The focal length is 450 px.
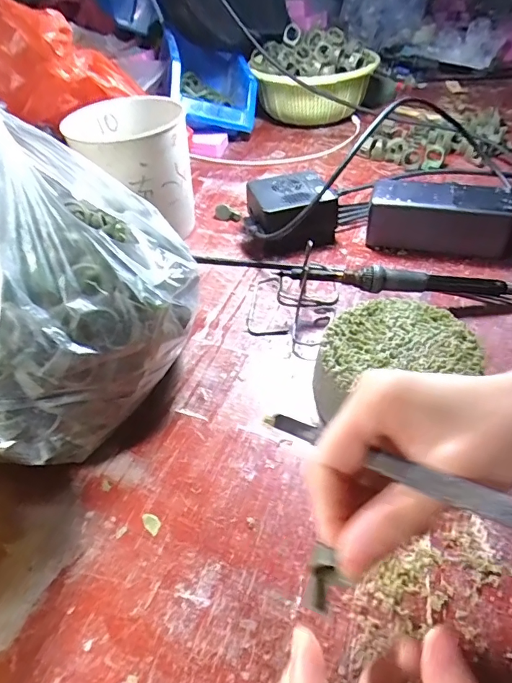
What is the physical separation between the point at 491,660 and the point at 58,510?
0.241 m

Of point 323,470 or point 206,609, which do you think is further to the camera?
point 206,609

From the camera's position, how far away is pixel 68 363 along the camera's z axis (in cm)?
24.5

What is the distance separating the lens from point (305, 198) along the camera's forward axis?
1.449 ft

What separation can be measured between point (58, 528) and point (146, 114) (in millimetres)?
407

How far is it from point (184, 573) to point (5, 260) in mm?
188

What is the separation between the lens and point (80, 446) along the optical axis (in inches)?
10.99

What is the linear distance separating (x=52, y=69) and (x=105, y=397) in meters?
0.339

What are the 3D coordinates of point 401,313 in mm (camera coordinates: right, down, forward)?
(101, -20, 314)

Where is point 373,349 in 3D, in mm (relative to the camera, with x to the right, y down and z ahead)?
(77, 5, 295)

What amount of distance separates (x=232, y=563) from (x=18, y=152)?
0.816 ft

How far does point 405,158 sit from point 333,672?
56.1 centimetres

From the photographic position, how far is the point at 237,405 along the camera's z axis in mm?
324

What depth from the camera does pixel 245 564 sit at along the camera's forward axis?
244 mm

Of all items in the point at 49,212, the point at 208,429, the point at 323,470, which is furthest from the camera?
the point at 208,429

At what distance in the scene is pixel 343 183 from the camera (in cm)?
57.4

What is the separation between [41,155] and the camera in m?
0.254

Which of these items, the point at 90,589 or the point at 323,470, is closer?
the point at 323,470

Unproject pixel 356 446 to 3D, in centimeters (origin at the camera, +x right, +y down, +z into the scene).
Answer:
(4.1, 4.3, 18.3)

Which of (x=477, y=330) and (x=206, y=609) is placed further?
(x=477, y=330)

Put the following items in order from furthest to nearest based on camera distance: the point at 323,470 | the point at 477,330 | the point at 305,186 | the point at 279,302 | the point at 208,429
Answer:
the point at 305,186
the point at 279,302
the point at 477,330
the point at 208,429
the point at 323,470

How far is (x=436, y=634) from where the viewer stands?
148 millimetres

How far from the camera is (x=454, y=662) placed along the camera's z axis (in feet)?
0.467
